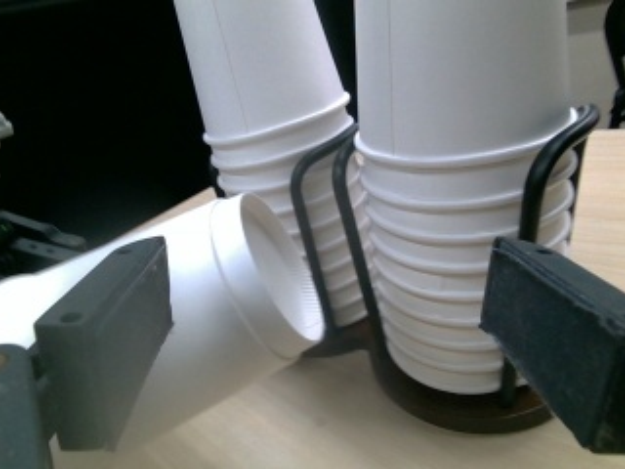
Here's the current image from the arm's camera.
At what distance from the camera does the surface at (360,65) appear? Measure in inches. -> 6.6 inches.
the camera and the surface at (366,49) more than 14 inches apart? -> no
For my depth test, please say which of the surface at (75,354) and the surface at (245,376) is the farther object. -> the surface at (245,376)
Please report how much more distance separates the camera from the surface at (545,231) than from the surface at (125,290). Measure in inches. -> The gap is 3.7 inches.
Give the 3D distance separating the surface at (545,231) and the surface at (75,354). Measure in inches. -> roughly 6.6 inches
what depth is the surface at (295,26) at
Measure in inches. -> Approximately 8.1 inches.
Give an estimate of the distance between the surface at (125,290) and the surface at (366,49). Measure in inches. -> It's about 5.0 inches.
